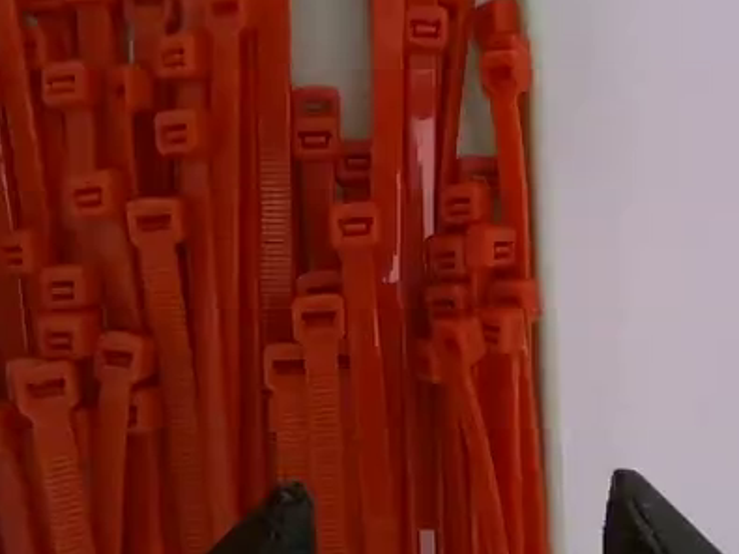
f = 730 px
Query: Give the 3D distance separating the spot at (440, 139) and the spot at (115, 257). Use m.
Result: 0.064
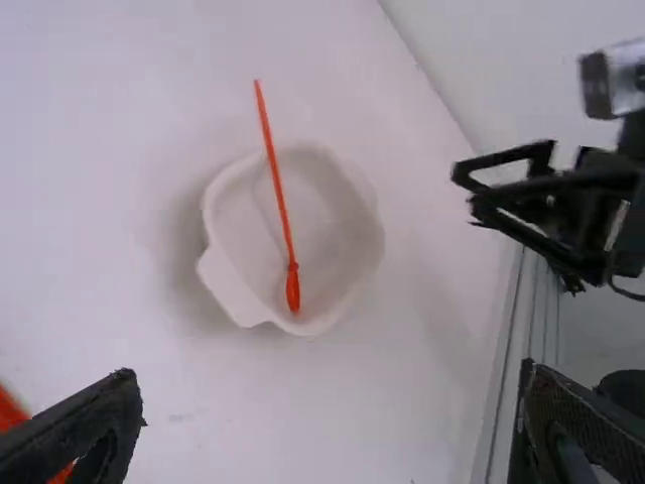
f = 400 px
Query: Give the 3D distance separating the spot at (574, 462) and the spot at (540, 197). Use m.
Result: 0.165
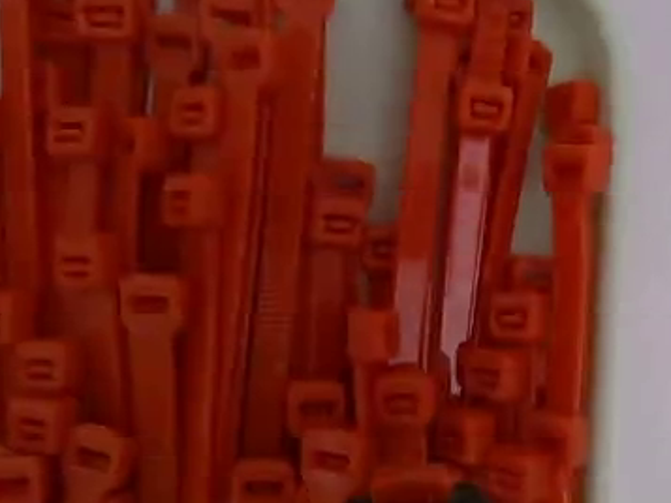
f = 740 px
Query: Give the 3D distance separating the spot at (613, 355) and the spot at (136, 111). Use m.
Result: 0.095
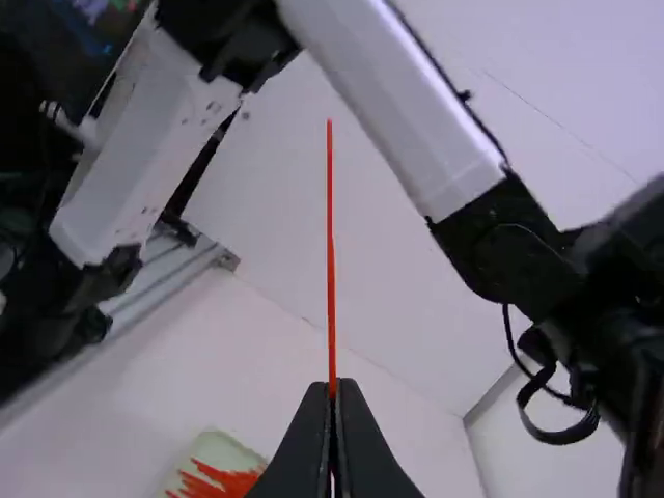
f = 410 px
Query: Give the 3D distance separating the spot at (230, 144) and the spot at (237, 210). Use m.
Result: 0.131
